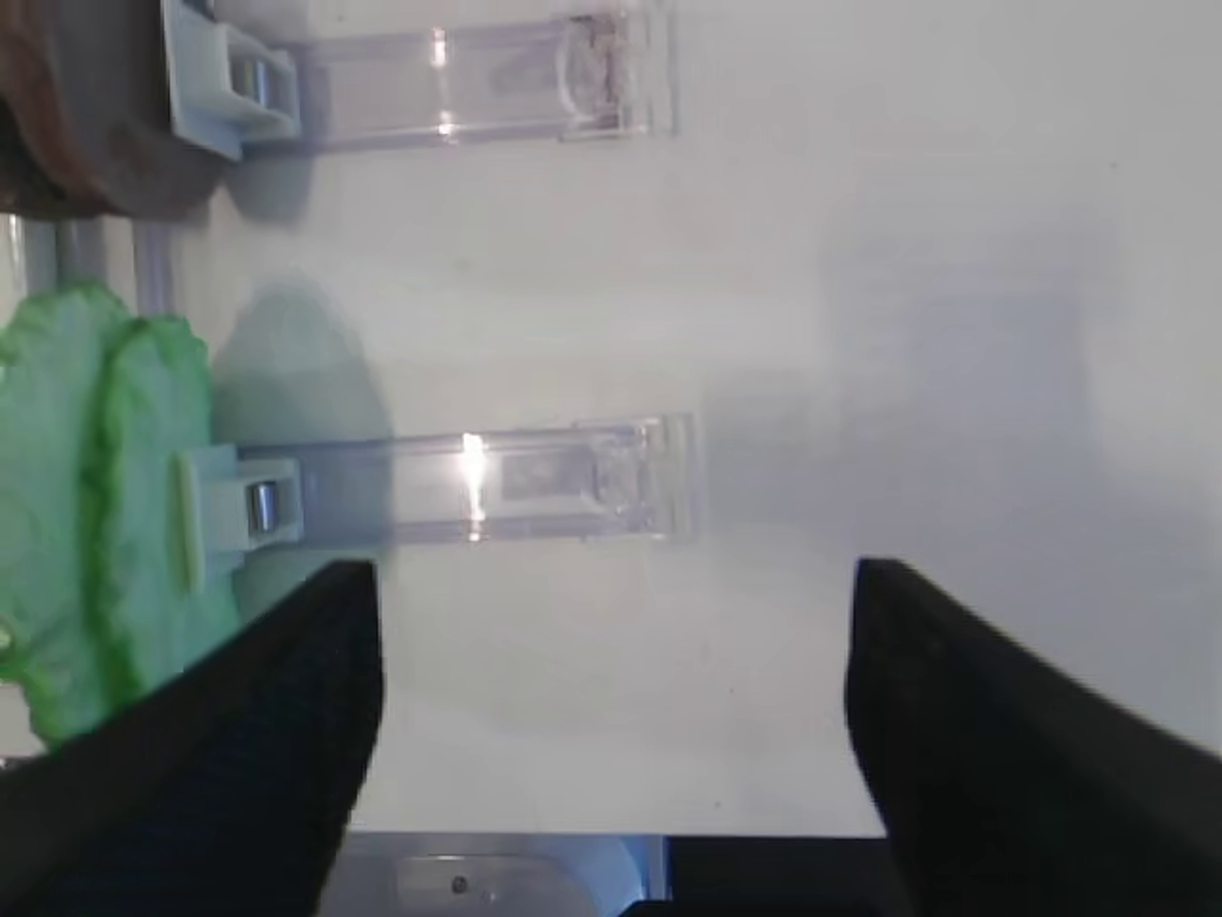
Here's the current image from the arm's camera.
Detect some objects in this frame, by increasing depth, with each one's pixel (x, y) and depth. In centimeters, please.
green lettuce leaf: [54, 350]; 20.8 cm
green lettuce leaf: [157, 390]; 24.2 cm

